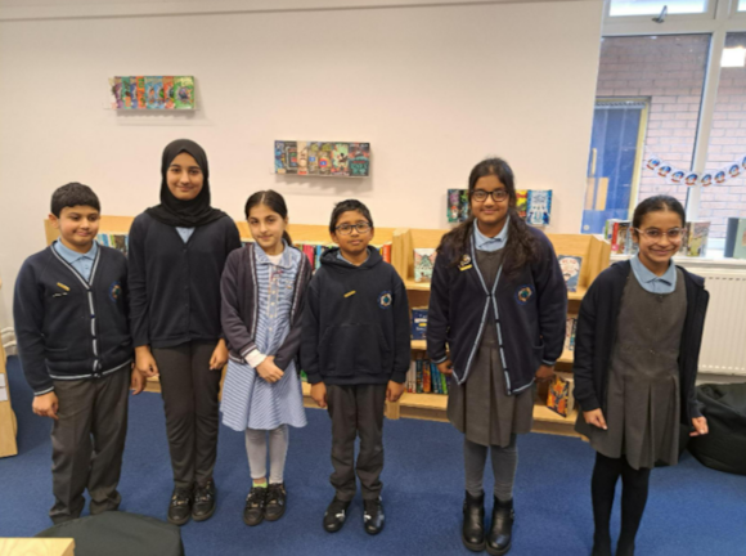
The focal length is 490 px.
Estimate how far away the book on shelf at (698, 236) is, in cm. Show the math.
Opposite edges: (698, 221), (694, 256)
Physical size ≈ 21.4 cm
Size in the image = √((698 - 694)² + (256 - 221)²) = 35 px
Depth = focal length · physical size / size in the image = 490 · 21.4 / 35 = 299.6 cm
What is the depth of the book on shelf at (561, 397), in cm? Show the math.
Opposite edges: (563, 374), (557, 414)
Physical size ≈ 22.3 cm
Size in the image = √((563 - 557)² + (414 - 374)²) = 40 px
Depth = focal length · physical size / size in the image = 490 · 22.3 / 40 = 273.2 cm
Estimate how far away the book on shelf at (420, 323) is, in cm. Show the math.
Opposite edges: (419, 307), (419, 339)
Physical size ≈ 18.3 cm
Size in the image = 339 - 307 = 32 px
Depth = focal length · physical size / size in the image = 490 · 18.3 / 32 = 280.2 cm
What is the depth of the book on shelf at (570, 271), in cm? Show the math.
Opposite edges: (570, 255), (570, 292)
Physical size ≈ 20.0 cm
Size in the image = 292 - 255 = 37 px
Depth = focal length · physical size / size in the image = 490 · 20.0 / 37 = 264.9 cm
